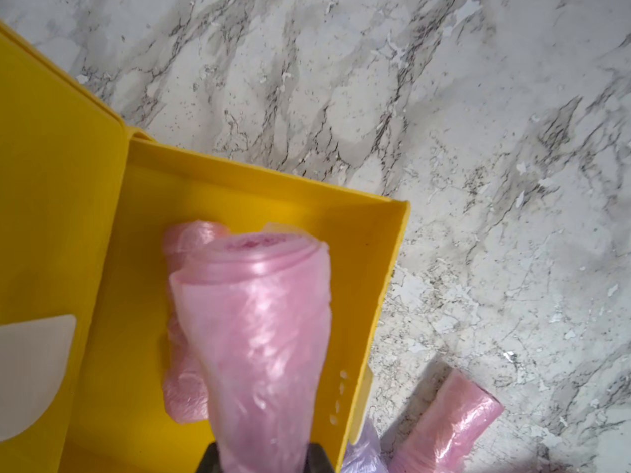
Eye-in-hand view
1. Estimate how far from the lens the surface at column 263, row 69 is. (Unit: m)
0.294 m
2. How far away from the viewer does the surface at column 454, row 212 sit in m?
0.283 m
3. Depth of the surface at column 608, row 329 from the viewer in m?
0.275 m
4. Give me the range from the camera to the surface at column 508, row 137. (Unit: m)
0.285 m
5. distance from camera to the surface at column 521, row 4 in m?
0.292 m
